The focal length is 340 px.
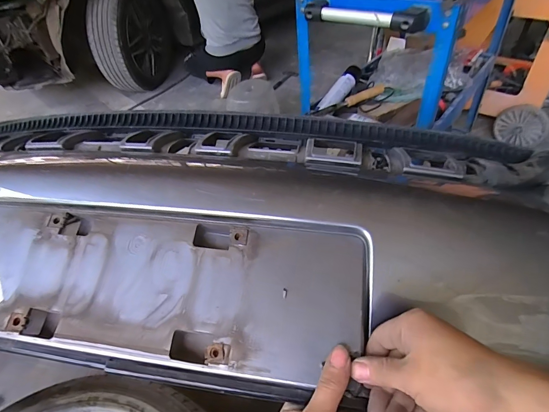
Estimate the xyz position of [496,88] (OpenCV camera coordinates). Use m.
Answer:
(1.010, -0.536, 1.553)

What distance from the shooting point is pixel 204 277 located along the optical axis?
13.73 inches

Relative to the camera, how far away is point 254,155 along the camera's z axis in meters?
0.440

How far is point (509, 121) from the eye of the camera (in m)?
1.497

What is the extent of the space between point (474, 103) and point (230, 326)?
1.376 m

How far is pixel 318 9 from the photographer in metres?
0.722

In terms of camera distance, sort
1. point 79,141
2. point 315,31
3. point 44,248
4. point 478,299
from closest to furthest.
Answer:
point 44,248 → point 79,141 → point 478,299 → point 315,31

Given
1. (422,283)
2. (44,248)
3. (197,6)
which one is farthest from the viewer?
(197,6)

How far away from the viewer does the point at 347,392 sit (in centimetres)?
29.7

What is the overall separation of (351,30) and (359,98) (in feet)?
5.848

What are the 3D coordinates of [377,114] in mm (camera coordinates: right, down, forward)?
(289, -256, 952)

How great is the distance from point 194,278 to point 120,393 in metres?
0.463

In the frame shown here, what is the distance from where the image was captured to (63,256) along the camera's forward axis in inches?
15.01

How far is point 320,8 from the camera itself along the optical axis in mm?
719

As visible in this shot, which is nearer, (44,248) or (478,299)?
(44,248)

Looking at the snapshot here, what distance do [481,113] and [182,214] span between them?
1.665 metres

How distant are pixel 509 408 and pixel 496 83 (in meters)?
1.743

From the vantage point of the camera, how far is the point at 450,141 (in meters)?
0.489

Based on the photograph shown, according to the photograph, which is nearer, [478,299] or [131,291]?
[131,291]

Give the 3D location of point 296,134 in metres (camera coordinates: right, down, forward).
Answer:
(0.032, -0.105, 0.502)

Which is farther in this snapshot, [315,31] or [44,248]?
[315,31]

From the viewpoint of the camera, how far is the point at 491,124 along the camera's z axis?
1568 millimetres

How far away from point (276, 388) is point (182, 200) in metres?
0.213
